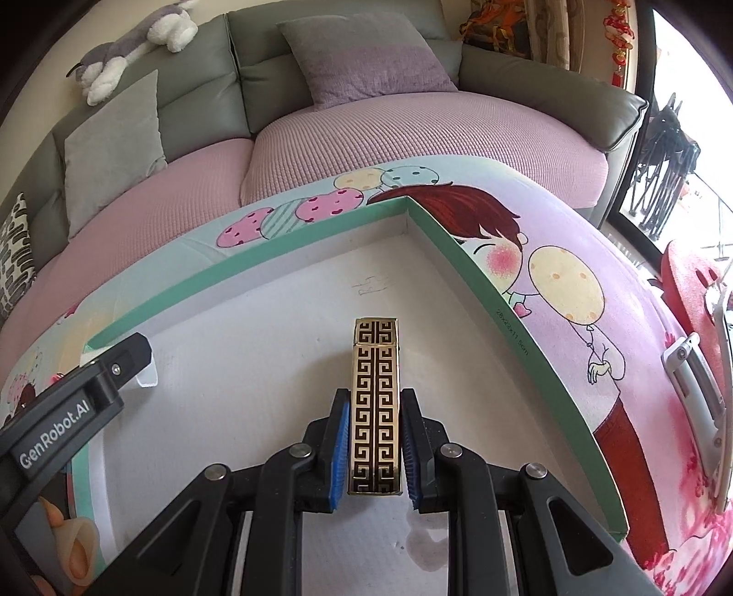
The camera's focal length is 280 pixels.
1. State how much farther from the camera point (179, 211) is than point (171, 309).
Roughly 6.5 inches
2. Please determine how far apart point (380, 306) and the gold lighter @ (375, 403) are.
Roughly 2.7 inches
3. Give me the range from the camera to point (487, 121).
Roughly 15.2 inches
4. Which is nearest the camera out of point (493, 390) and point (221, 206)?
Point (493, 390)
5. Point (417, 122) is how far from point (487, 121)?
Roughly 5.6 inches
